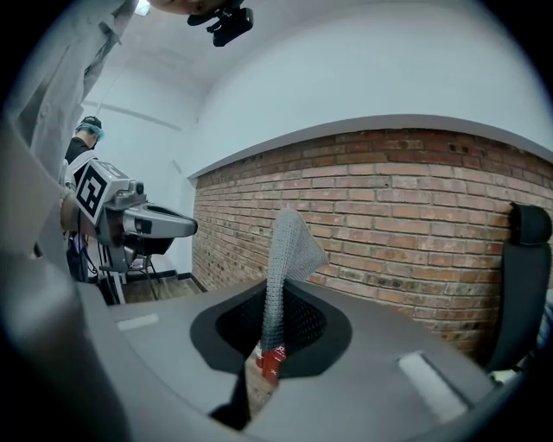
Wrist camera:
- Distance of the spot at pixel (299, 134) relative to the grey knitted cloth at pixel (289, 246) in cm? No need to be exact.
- 65 cm
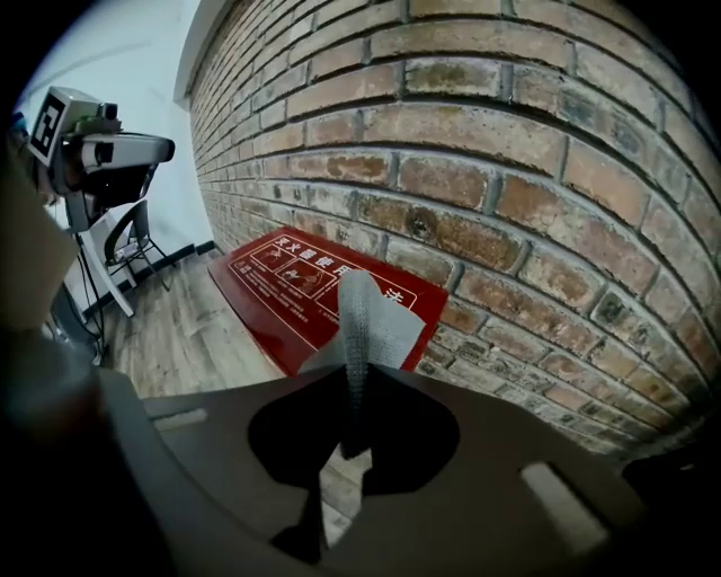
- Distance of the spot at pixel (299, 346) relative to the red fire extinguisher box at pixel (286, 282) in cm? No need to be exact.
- 10 cm
